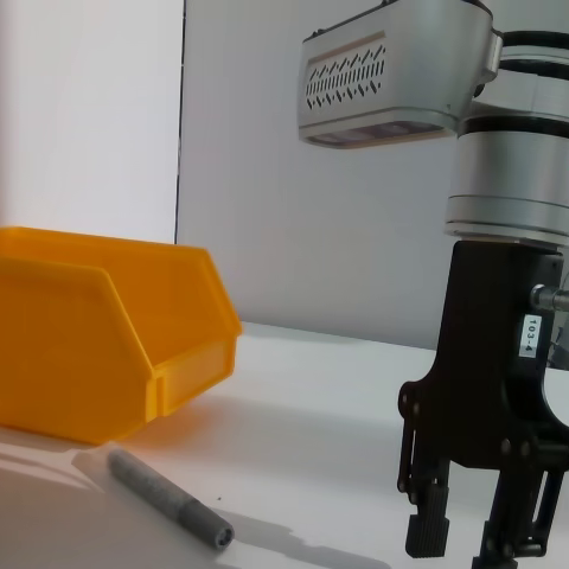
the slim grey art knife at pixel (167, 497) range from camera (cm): 39.0
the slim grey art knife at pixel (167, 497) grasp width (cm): 1.6
